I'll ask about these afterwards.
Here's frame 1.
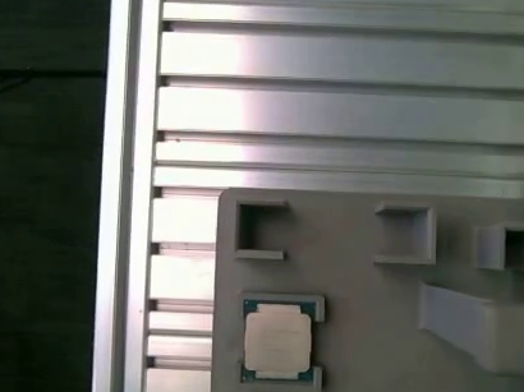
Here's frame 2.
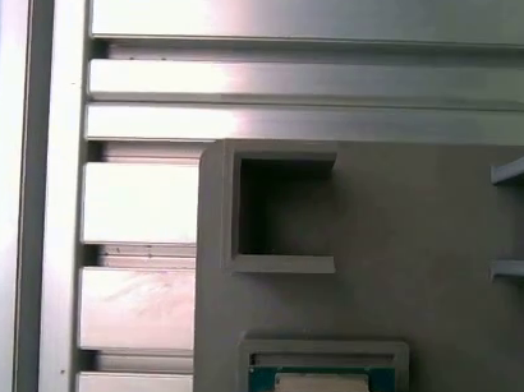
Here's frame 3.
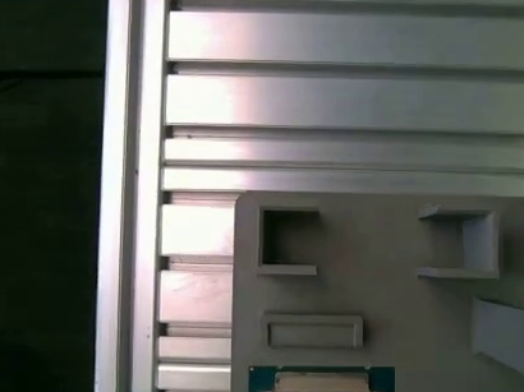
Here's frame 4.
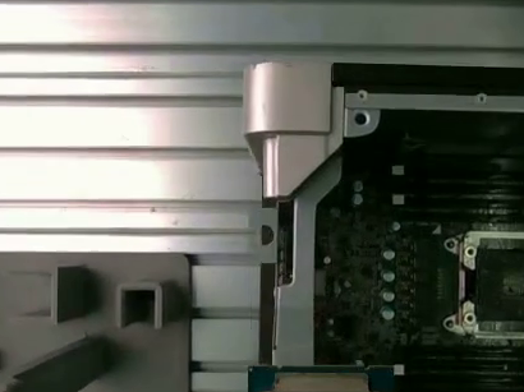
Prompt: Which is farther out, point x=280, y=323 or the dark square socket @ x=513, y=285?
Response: The dark square socket @ x=513, y=285

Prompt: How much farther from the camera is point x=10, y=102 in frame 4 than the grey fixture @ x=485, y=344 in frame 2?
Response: 22.5 cm

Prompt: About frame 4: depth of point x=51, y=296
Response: 37.6 cm

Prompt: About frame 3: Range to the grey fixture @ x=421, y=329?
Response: 28.8 cm

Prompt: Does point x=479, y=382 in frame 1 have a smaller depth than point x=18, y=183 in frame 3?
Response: Yes

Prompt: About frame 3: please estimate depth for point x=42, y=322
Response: 115.6 cm

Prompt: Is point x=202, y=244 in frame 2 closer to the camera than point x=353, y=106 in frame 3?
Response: Yes

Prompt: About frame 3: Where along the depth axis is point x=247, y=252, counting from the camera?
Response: 30.0 cm

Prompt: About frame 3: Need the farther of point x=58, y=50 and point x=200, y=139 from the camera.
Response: Point x=58, y=50

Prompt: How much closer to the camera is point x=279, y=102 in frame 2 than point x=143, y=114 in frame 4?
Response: 19.4 cm

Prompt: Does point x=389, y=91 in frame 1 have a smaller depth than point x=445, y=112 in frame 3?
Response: No

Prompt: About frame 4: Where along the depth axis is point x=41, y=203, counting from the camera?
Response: 39.1 cm

